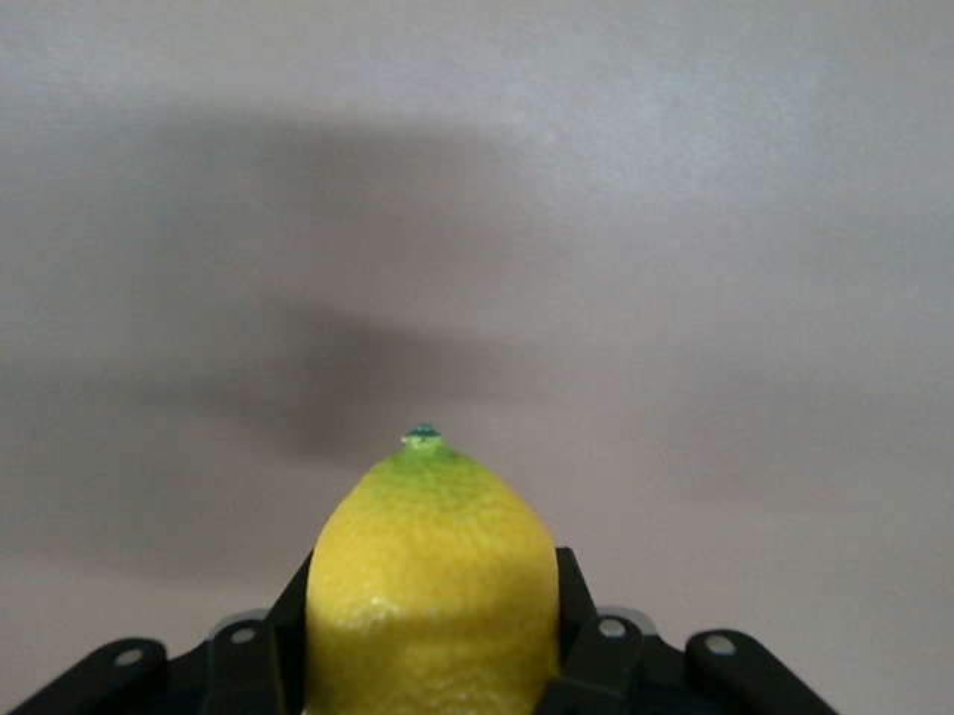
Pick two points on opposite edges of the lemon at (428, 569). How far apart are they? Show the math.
Real span: about 5.3 cm
Endpoints: (310, 569), (556, 569)
Span in pixels = 556 - 310 = 246 px
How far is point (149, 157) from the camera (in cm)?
25.6
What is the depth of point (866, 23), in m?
0.236
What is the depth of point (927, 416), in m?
0.296
